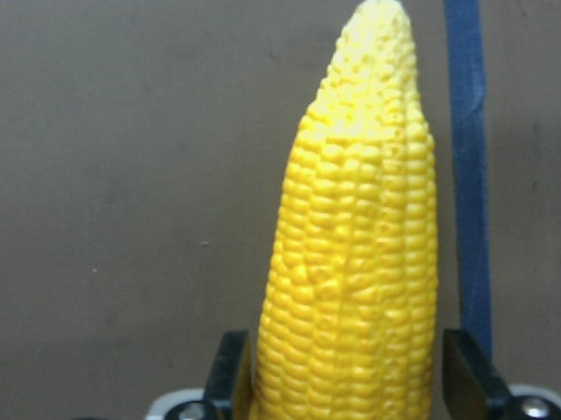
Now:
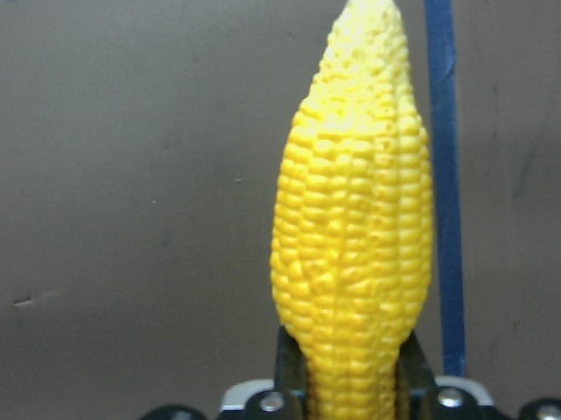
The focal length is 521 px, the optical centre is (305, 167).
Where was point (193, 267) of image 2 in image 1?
[146, 353]
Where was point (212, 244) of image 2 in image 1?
[170, 324]
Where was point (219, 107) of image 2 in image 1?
[178, 149]
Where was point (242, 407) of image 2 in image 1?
on the gripper
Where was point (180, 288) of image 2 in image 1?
[130, 379]
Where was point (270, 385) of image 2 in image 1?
on the gripper
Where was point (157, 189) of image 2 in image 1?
[98, 254]
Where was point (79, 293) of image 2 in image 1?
out of view
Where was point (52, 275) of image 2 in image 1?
out of view
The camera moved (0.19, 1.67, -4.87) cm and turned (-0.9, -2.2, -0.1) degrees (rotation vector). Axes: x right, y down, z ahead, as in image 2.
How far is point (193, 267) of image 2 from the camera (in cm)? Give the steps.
Match in image 1: (146, 353)
Lens distortion: small
With the camera's turn undone = (146, 353) rotated by (0.9, 2.2, 0.1) degrees = (168, 342)
Shift in y = 342 - 267 = 75 px
Pixels from centre = 342 - 167 = 175 px
Depth = (focal length * move down - pixels from centre * move ahead) / shift = (521 * 1.67 - 175 * (-4.87)) / 75 = (870.07 - (-852.25)) / 75 = 1722.32 / 75 = 23.0 cm
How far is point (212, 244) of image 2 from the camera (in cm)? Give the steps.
Match in image 1: (170, 324)
Lens distortion: small
With the camera's turn undone = (170, 324) rotated by (0.9, 2.2, 0.1) degrees = (191, 314)
Shift in y = 314 - 244 = 70 px
Pixels from centre = 314 - 167 = 147 px
Depth = (focal length * move down - pixels from centre * move ahead) / shift = (521 * 1.67 - 147 * (-4.87)) / 70 = (870.07 - (-715.89)) / 70 = 1585.96 / 70 = 22.7 cm
